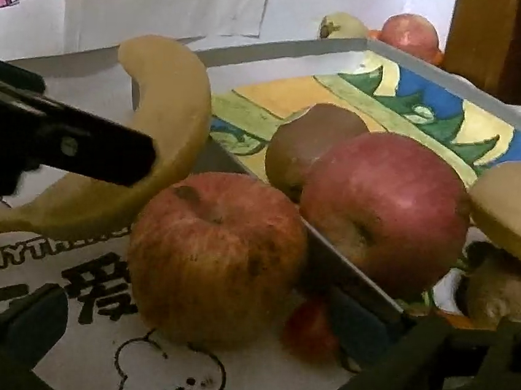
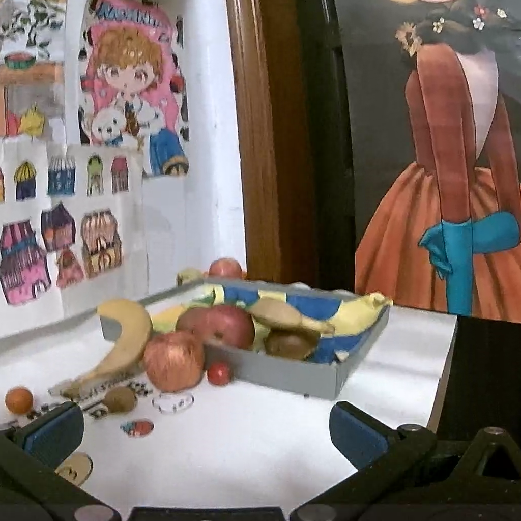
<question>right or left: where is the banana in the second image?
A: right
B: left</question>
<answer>B</answer>
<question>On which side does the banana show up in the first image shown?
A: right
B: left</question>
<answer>B</answer>
